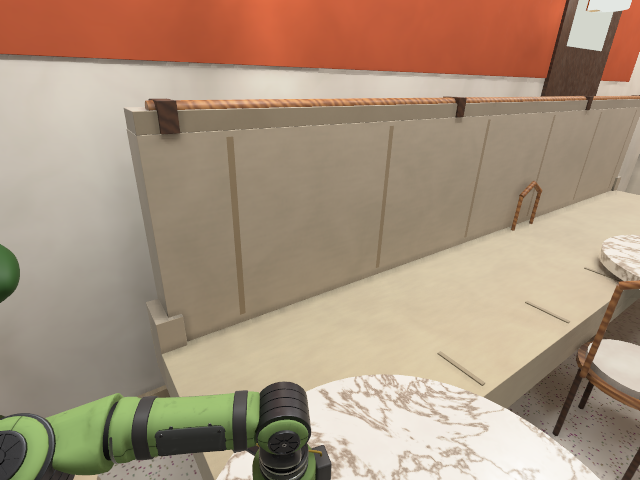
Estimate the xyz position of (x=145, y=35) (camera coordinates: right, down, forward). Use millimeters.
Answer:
(-663, -777, 1379)

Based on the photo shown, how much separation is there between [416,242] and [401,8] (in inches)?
51.26

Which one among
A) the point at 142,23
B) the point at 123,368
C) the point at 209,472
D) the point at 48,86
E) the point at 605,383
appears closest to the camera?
the point at 209,472

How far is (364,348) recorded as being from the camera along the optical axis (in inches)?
57.91

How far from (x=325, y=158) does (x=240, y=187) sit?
400 millimetres

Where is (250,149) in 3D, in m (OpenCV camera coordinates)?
(-0.257, -0.335, 1.345)

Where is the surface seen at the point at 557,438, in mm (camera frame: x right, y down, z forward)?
(1217, 1018, 1861)

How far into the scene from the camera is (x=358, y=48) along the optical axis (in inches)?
75.98

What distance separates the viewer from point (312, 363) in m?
1.386

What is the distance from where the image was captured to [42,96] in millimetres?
1278

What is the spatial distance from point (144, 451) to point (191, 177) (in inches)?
39.44

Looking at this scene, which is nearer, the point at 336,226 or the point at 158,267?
the point at 158,267

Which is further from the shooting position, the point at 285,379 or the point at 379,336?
the point at 379,336

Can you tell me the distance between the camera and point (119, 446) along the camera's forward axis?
0.385 m

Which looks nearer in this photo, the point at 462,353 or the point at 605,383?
the point at 462,353

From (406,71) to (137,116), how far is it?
5.395 ft

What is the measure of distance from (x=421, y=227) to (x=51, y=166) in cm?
178.2

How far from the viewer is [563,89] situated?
325.7 cm

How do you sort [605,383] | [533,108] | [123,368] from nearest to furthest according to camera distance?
[605,383] < [123,368] < [533,108]

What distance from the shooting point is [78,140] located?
1.382 metres

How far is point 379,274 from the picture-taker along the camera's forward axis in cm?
203.1

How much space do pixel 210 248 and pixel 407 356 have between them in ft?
2.882

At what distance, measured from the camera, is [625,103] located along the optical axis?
3197 mm
